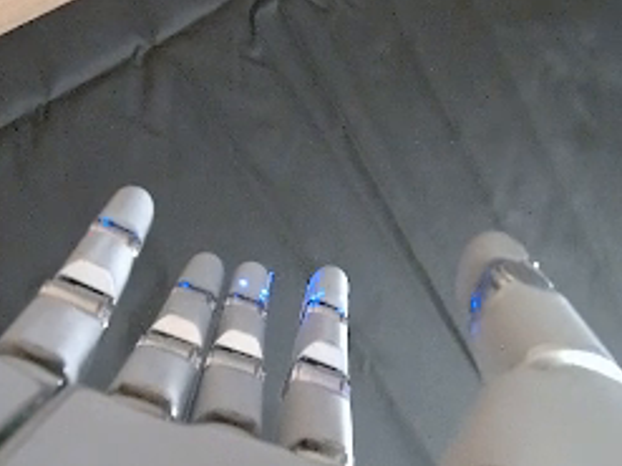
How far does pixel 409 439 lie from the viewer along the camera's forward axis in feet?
1.496

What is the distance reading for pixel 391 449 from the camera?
44.7 cm

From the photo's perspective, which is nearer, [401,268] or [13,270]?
[13,270]

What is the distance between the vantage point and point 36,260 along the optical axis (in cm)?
35.7

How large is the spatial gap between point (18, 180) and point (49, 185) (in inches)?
0.73

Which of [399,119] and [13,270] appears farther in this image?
[399,119]

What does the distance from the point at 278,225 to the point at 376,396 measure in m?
0.152

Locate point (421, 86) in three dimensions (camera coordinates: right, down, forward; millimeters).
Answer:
(98, -119, 521)

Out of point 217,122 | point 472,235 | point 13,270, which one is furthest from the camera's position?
point 472,235

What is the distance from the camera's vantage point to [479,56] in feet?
1.830

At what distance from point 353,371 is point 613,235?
33.4cm

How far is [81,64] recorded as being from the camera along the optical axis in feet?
1.285

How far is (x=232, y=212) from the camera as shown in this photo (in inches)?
16.59

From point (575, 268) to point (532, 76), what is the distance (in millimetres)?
181

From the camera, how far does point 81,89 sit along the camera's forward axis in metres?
0.388

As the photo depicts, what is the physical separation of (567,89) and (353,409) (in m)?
0.386

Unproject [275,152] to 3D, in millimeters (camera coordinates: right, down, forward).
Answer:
(-29, -57, 446)

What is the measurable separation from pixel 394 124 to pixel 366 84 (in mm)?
40

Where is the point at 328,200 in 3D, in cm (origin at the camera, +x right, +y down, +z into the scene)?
(1.3, -2.3, 45.9)

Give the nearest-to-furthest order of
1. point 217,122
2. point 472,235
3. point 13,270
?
1. point 13,270
2. point 217,122
3. point 472,235

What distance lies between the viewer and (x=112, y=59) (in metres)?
0.402

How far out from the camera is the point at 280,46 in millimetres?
465

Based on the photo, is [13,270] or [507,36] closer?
[13,270]
